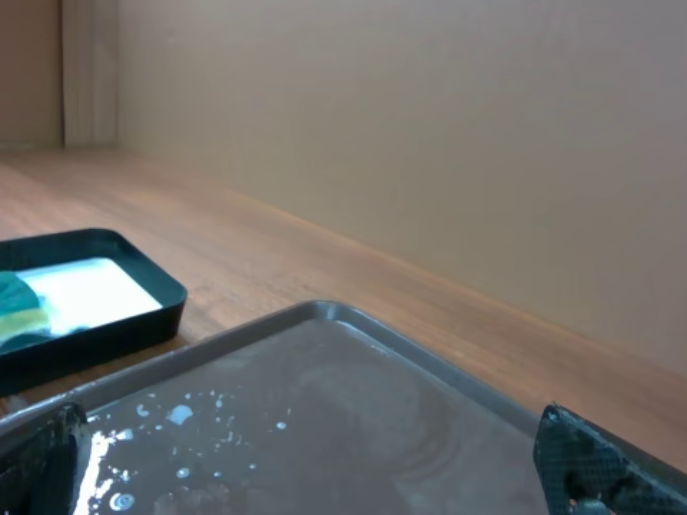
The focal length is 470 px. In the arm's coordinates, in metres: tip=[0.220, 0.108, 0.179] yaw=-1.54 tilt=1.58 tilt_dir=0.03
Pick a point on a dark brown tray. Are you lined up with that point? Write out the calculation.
Dark brown tray: at (338, 427)
Spot straight below the gripper: below the picture
Offset right in the picture ~ 0.050 m
Offset up in the picture ~ 0.202 m
Picture right, in the arm's axes = (cos(yaw), sin(yaw)) = (cos(-1.54), sin(-1.54)) = (0.031, -1.000)
Picture up, in the arm's axes = (-sin(yaw), cos(yaw)) = (1.000, 0.031)
Move = offset right * picture right + offset up * picture up = 0.050 * (0.031, -1.000) + 0.202 * (1.000, 0.031) = (0.204, -0.044) m
Goal = tip + move = (0.220, 0.108) + (0.204, -0.044) = (0.424, 0.064) m
Length of the move = sqrt(0.204**2 + (-0.044)**2) = 0.209 m
Lined up (within 0.02 m)? 0.209 >= 0.02, so no
